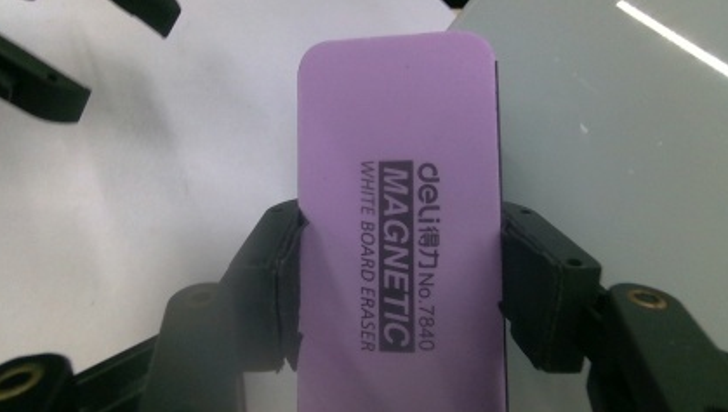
What's the distance from my viewpoint to the purple magnetic whiteboard eraser at [398, 188]?
1. 6.0 inches
2. 3.2 inches
3. 11.0 inches
2
How far back from the lens is pixel [120, 331]?
1. 4.6 inches
2. 3.2 inches
3. 6.6 inches
3
How much further from the lens than pixel [332, 339] is pixel [529, 37]?
1. 3.4 inches
2. 1.9 inches
2
